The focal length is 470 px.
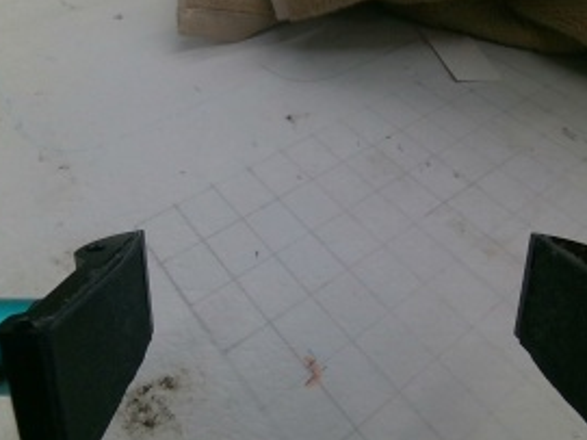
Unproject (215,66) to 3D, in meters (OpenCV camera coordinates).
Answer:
(-0.046, -0.091, 0.280)

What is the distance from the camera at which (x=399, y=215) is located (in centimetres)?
20.7

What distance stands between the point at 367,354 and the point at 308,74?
0.573 feet

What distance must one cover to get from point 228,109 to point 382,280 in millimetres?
129

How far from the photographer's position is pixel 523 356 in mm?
165

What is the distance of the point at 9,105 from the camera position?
0.822 ft

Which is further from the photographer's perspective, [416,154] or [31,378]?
[416,154]

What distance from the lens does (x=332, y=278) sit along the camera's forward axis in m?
0.18

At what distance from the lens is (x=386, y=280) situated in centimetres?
18.4

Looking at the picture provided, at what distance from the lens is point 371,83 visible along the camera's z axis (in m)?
0.27

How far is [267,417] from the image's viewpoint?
0.488 ft

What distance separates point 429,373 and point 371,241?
0.06 meters

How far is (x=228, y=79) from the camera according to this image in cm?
27.1

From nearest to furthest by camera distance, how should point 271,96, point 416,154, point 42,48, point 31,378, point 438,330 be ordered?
point 31,378
point 438,330
point 416,154
point 271,96
point 42,48

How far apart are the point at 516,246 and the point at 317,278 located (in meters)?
0.09

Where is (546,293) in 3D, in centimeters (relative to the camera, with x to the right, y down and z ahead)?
(5.0, 1.4, 9.2)

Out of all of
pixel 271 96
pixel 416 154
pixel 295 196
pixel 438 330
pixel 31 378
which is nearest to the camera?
pixel 31 378

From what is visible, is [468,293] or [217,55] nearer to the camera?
[468,293]

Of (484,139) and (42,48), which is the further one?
(42,48)

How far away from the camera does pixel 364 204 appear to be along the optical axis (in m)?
0.21

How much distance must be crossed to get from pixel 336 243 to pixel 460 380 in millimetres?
70

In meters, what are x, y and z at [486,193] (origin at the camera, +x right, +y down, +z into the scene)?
(0.089, -0.012, 0.218)

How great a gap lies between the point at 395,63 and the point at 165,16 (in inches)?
6.17
